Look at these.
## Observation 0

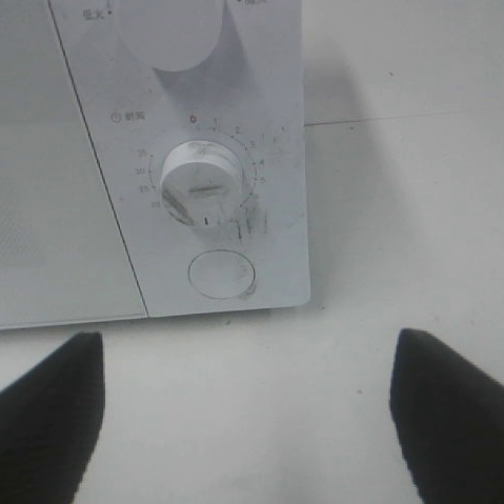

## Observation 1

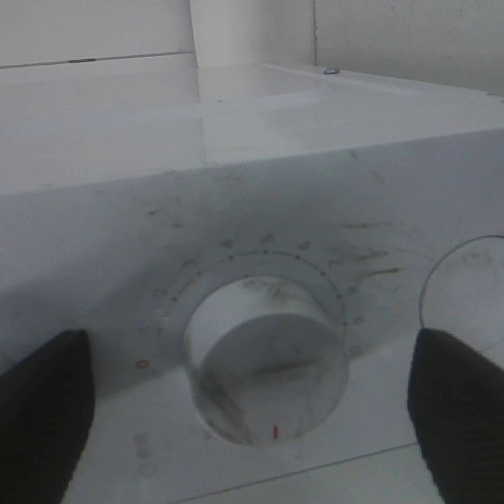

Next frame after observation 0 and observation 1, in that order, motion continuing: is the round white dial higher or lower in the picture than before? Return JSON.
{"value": "lower"}
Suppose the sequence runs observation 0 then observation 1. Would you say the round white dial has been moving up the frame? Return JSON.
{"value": "no"}
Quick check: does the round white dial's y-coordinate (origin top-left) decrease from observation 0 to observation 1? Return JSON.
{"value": "no"}
